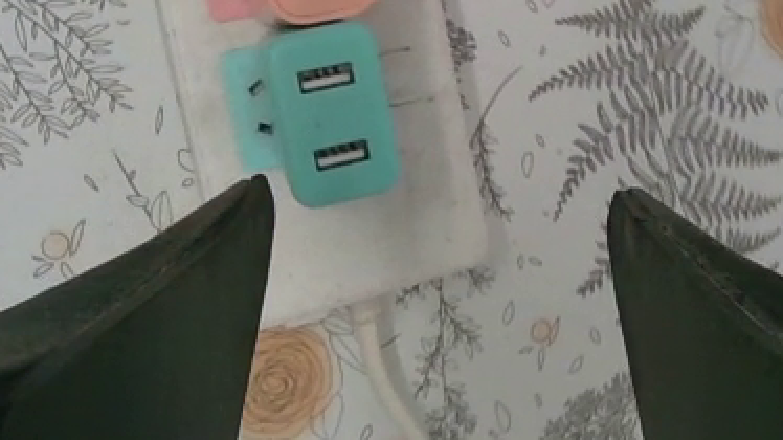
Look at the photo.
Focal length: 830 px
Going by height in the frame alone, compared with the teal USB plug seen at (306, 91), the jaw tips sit lower.
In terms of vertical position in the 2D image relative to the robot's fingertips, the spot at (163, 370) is further down.
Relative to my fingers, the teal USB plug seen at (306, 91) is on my left.
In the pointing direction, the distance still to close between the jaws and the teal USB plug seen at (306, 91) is 42 mm.
